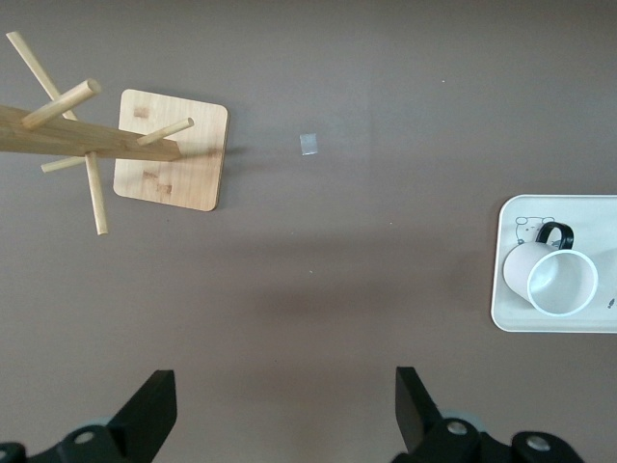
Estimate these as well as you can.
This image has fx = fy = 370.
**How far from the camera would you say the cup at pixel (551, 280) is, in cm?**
From the lens, the cup at pixel (551, 280) is about 58.9 centimetres away.

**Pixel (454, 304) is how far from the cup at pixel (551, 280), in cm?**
Taking depth into account, the cup at pixel (551, 280) and pixel (454, 304) are 15.8 centimetres apart.

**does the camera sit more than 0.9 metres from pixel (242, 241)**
no

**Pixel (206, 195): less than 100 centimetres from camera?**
yes

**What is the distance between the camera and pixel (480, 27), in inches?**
Pixel (480, 27) appears at a camera distance of 20.9 inches.

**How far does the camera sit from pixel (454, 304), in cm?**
Pixel (454, 304) is at a depth of 59.9 centimetres.

